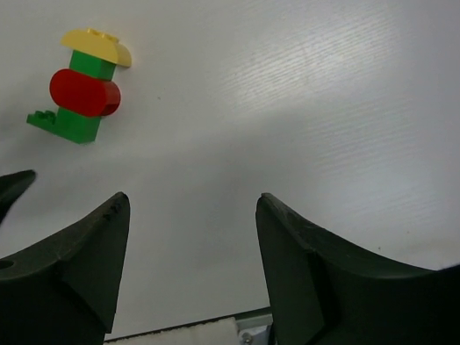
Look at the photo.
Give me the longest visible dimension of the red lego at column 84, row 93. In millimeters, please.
approximately 66 mm
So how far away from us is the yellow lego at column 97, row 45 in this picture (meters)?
approximately 0.312 m
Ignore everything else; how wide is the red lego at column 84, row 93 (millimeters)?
approximately 36 mm
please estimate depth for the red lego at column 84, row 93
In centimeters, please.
approximately 31.9 cm
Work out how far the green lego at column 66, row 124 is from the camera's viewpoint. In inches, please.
approximately 13.0 in
